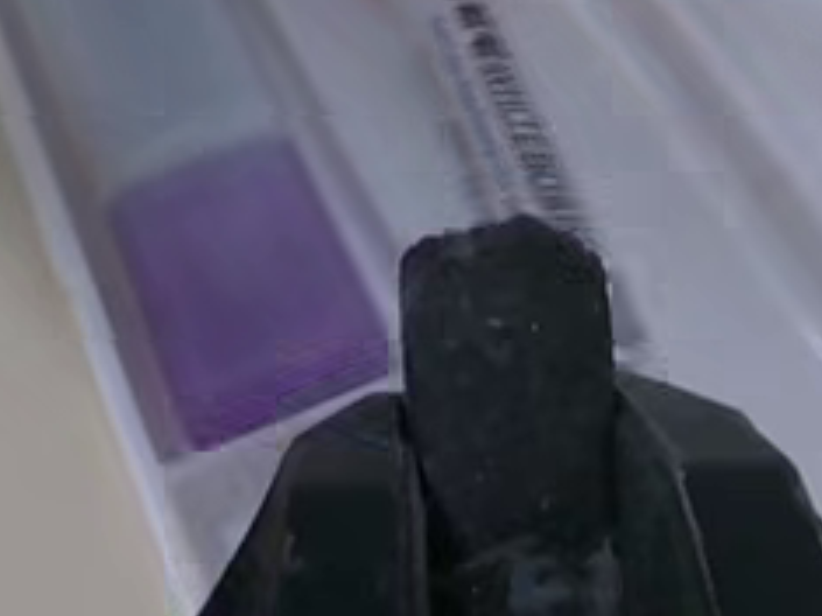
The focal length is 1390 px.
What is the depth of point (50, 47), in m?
0.20
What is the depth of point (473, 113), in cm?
18.3
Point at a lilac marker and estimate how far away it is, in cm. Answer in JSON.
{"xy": [260, 316], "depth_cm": 16.5}
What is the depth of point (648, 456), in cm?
8.2
